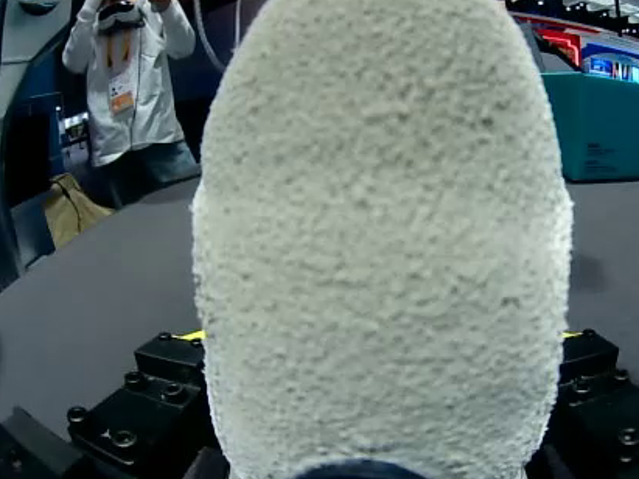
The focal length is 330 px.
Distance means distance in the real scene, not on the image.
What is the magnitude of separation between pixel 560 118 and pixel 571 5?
7690mm

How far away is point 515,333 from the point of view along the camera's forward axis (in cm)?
4.1

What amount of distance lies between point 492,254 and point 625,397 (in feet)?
0.182

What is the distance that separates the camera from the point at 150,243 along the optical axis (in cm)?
29.5

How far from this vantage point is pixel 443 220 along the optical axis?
0.042 m

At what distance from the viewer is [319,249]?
0.045 meters

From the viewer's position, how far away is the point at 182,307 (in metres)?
0.197

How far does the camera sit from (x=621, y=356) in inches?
3.88

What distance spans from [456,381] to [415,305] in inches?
0.52

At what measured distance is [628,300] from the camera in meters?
0.127

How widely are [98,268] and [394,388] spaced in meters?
0.301

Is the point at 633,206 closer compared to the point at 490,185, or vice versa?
the point at 490,185

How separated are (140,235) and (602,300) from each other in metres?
0.396

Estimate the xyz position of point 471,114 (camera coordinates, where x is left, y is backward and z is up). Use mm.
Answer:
(-21, -40, 17)

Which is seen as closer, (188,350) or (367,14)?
(367,14)

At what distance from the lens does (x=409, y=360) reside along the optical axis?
0.042 meters

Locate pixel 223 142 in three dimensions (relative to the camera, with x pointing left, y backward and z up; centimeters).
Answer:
(1.6, -5.1, 1.5)

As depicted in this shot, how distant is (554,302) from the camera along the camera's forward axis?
0.136ft

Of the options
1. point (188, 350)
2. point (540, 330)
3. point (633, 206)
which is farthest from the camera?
point (633, 206)

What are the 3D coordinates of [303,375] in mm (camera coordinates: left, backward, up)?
(3, -45, -20)

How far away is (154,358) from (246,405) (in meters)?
0.046

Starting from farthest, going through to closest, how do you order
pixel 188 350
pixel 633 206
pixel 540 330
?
1. pixel 633 206
2. pixel 188 350
3. pixel 540 330

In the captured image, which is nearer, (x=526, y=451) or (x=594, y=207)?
(x=526, y=451)
